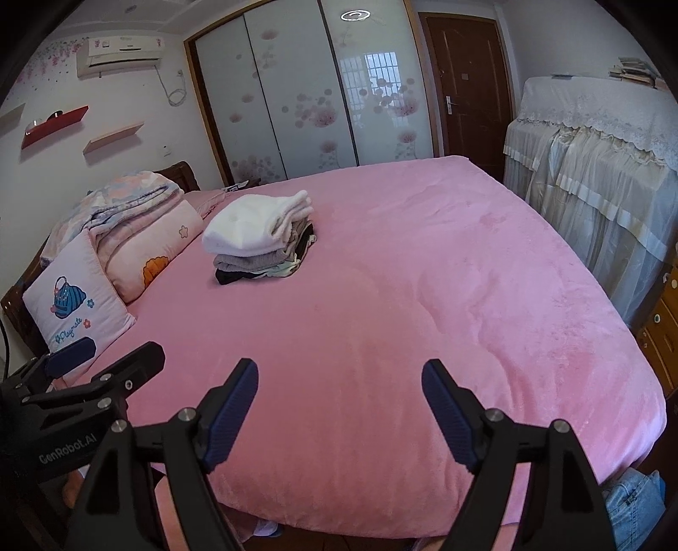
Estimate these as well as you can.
Question: Which is nearer to us in this shot, point (x=215, y=200) or point (x=212, y=322)?
Answer: Point (x=212, y=322) is in front.

Question: Estimate the distance between the camera and point (x=251, y=251).
Answer: Close to 653 millimeters.

Question: Find the depth of point (x=167, y=231).
Answer: 943 millimeters, roughly.

Question: In this image, which is closer: point (x=374, y=213) or point (x=254, y=174)?
Answer: Point (x=374, y=213) is closest.

Question: What depth does the camera see point (x=260, y=306) at?
Answer: The camera is 577 millimeters from point (x=260, y=306).

